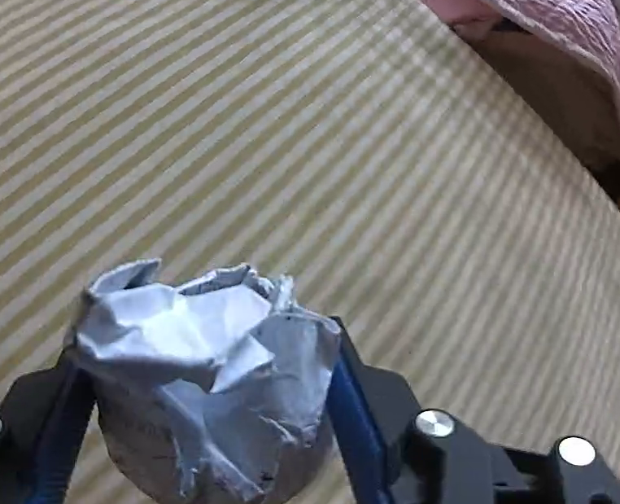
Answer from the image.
point (501, 172) further from lens than point (292, 270)
Options: No | Yes
Yes
Between point (195, 486) and point (585, 11), which is at greater depth?
Options: point (585, 11) | point (195, 486)
point (585, 11)
How far into the scene is point (504, 223), counting from the camera?
Options: 1035 millimetres | 2052 millimetres | 263 millimetres | 522 millimetres
263 millimetres
Camera distance of point (63, 183)?
Options: 182 millimetres | 339 millimetres
182 millimetres
quick q: point (526, 399) under 570 millimetres from the cam?
Options: Yes | No
Yes
